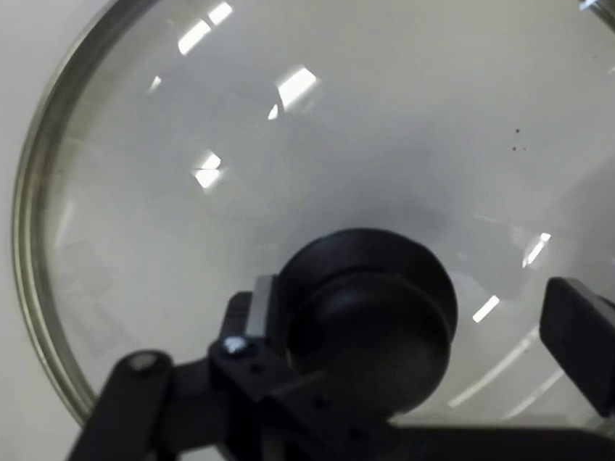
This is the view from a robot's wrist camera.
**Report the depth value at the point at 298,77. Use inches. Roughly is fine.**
Roughly 7 in from the viewpoint.

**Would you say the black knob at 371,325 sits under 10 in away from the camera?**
Yes.

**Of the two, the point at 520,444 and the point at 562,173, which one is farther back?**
The more distant is the point at 562,173.

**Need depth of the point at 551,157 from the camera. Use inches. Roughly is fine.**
The depth is 8 in.

